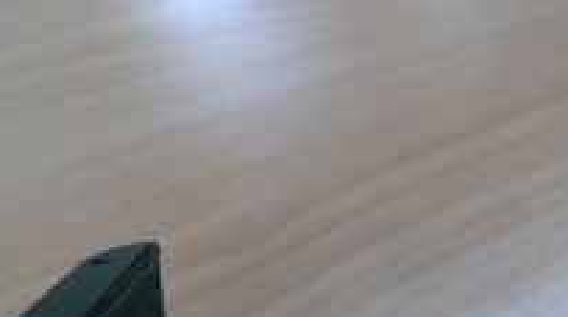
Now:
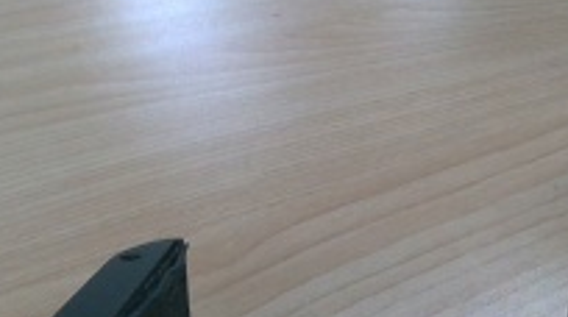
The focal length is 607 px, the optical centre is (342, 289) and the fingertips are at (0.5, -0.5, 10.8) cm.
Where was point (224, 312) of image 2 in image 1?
[257, 296]
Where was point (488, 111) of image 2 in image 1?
[550, 52]
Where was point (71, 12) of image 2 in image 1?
out of view
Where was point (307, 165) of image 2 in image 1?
[346, 126]
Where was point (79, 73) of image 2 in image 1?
[96, 43]
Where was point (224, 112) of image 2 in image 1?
[252, 75]
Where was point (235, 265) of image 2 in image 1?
[268, 242]
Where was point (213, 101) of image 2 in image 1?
[239, 63]
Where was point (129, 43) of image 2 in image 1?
[148, 7]
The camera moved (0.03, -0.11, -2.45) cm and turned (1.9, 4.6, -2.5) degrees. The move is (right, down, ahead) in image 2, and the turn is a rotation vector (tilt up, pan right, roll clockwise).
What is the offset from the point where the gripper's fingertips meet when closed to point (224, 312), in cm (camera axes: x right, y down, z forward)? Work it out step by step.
In image 1: (257, 296)
Lens distortion: small
Corrected for the turn = (257, 296) rotated by (-1.9, -4.6, 2.5) degrees = (206, 312)
Shift in x = 206 - 224 = -18 px
Pixels from centre = 206 - 342 = -136 px
Depth = (focal length × move right - pixels from centre × move ahead) / shift = (607 × 0.03 - (-136) × (-2.45)) / (-18) = (18.21 - 333.2) / (-18) = -314.99 / (-18) = 17.5 cm
Right of the camera = (x - centre x) × depth / focal length = (224 - 342) × 17.5 / 607 = -3.4 cm
Down from the camera = (y - centre y) × depth / focal length = (312 - 289) × 17.5 / 607 = 0.7 cm
Offset = (right, down, depth) - fingertips = (-3.4, 0.7, 17.5) - (0.5, -0.5, 10.8) = (-3.9, 1.2, 6.7) cm
Between the fingers? no
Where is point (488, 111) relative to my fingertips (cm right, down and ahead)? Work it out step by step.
In image 1: (550, 52)
Lens distortion: small
Corrected for the turn = (550, 52) rotated by (-1.9, -4.6, 2.5) degrees = (504, 88)
Shift in y = 88 - 111 = -23 px
Pixels from centre = 88 - 289 = -201 px
Depth = (focal length × move down - pixels from centre × move ahead) / shift = (607 × (-0.11) - (-201) × (-2.45)) / (-23) = (-66.77 - 492.45) / (-23) = -559.22 / (-23) = 24.3 cm
Right of the camera = (x - centre x) × depth / focal length = (488 - 342) × 24.3 / 607 = 5.8 cm
Down from the camera = (y - centre y) × depth / focal length = (111 - 289) × 24.3 / 607 = -7.1 cm
Offset = (right, down, depth) - fingertips = (5.8, -7.1, 24.3) - (0.5, -0.5, 10.8) = (5.3, -6.6, 13.5) cm
Between the fingers? no
